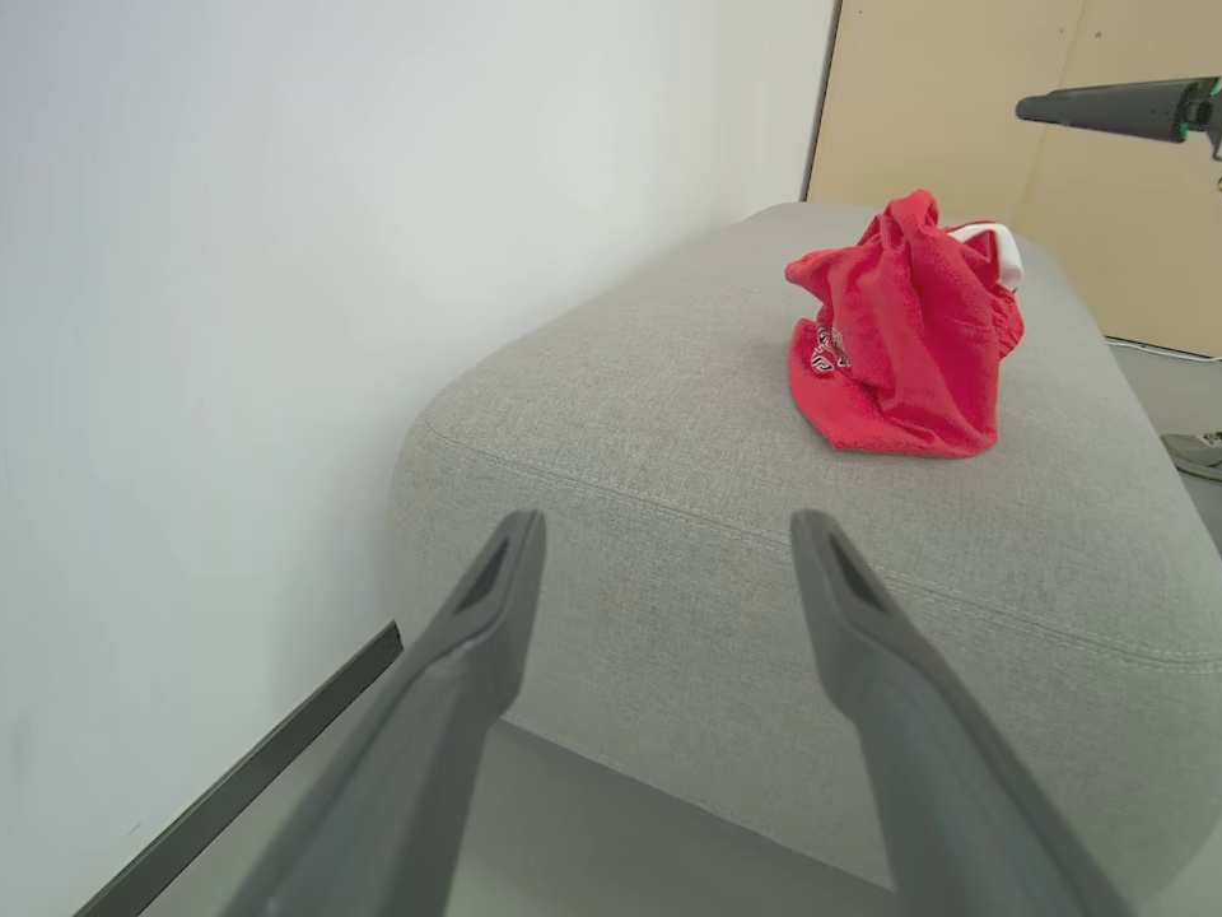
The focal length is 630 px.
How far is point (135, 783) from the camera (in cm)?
39.9
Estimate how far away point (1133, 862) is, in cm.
30.8
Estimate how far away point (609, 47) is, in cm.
64.7
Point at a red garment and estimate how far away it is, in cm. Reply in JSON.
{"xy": [909, 339], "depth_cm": 34.0}
